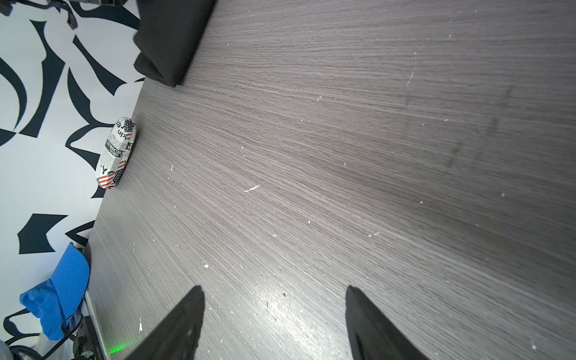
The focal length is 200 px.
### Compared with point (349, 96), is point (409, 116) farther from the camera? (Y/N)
N

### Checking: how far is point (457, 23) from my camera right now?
approximately 163 millimetres

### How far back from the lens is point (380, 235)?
approximately 166 millimetres

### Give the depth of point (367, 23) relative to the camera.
approximately 204 millimetres

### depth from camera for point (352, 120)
approximately 195 millimetres

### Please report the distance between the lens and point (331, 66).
approximately 218 millimetres

